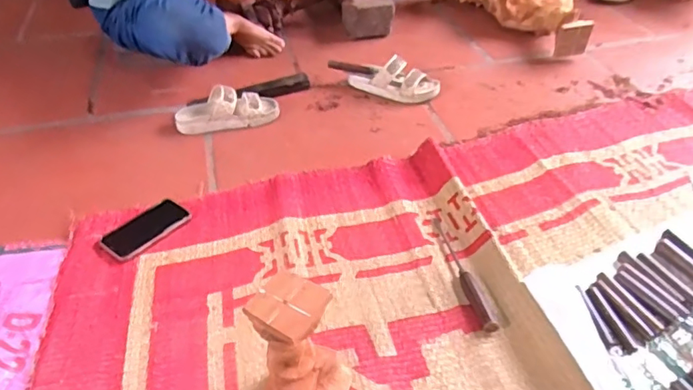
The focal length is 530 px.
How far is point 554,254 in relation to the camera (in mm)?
883

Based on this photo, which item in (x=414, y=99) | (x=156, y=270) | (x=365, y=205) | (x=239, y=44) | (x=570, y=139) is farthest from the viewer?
(x=239, y=44)

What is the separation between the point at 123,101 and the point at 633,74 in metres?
1.213

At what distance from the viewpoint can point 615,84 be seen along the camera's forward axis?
125.2 cm

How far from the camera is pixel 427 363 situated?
74.3cm

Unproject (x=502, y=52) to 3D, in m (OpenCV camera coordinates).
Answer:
(0.405, -0.371, 1.387)

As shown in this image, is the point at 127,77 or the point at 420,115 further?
the point at 127,77

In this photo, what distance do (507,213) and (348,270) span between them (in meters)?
0.311

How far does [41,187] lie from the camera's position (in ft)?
3.424

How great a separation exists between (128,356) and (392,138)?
65.4cm

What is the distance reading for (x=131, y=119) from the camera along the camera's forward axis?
1.203 meters

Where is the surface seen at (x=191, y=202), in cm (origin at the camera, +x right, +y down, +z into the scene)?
(-28.8, 1.3, 99.4)

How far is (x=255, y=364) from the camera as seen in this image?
0.747 meters

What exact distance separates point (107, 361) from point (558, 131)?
0.938 m

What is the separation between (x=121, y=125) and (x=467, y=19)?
0.973 metres

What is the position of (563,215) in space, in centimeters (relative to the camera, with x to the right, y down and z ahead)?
(38.3, 3.6, 94.3)

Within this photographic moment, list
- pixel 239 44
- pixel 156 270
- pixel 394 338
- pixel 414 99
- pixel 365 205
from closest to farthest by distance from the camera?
pixel 394 338 → pixel 156 270 → pixel 365 205 → pixel 414 99 → pixel 239 44

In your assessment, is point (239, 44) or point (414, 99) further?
point (239, 44)

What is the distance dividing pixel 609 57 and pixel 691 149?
14.64 inches

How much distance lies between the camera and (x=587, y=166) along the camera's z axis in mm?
1035

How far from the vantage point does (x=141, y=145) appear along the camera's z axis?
113.7cm

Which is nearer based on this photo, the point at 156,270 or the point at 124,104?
the point at 156,270

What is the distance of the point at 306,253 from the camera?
2.947 feet
